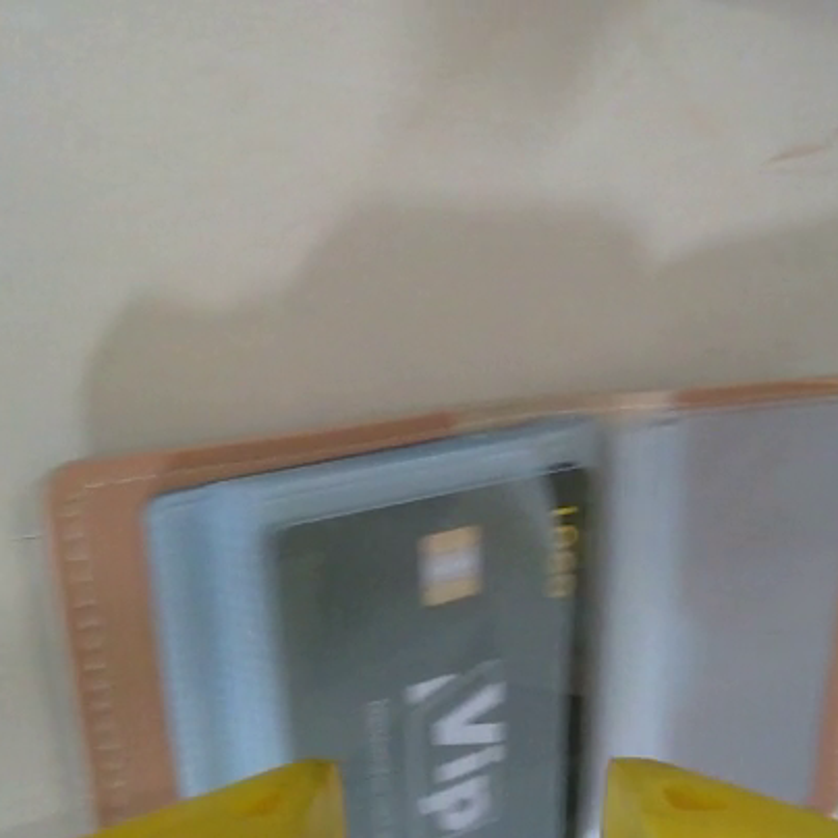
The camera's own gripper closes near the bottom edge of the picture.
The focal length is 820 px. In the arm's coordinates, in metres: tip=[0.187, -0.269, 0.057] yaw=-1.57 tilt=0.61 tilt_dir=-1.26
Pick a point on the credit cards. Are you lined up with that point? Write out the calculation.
Credit cards: at (417, 697)
Where the gripper would land if it went straight down: (360, 697)
Offset right in the picture ≈ 0.009 m
Offset up in the picture ≈ -0.003 m
Picture right, in the arm's axes = (cos(yaw), sin(yaw)) = (cos(-1.57), sin(-1.57)) = (0.001, -1.000)
Picture up, in the arm's axes = (-sin(yaw), cos(yaw)) = (1.000, 0.001)
Move = offset right × picture right + offset up × picture up = 0.009 × (0.001, -1.000) + (-0.003) × (1.000, 0.001) = (-0.003, -0.009) m
Target = tip + move = (0.187, -0.269) + (-0.003, -0.009) = (0.184, -0.278) m
Distance to move = √((-0.003)² + (-0.009)²) = 0.009 m
Lined up (within 0.02 m)? 0.009 < 0.02, so yes
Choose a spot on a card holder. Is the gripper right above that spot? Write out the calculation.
Card holder: at (104, 602)
Where the gripper would land if it went straight down: (360, 697)
Offset right in the picture ≈ -0.030 m
Offset up in the picture ≈ 0.019 m
Picture right, in the arm's axes = (cos(yaw), sin(yaw)) = (cos(-1.57), sin(-1.57)) = (0.001, -1.000)
Picture up, in the arm's axes = (-sin(yaw), cos(yaw)) = (1.000, 0.001)
Move = offset right × picture right + offset up × picture up = -0.030 × (0.001, -1.000) + 0.019 × (1.000, 0.001) = (0.019, 0.030) m
Target = tip + move = (0.187, -0.269) + (0.019, 0.030) = (0.206, -0.239) m
Distance to move = √(0.019² + 0.030²) = 0.036 m
Lined up (within 0.02 m)? 0.036 ≥ 0.02, so no
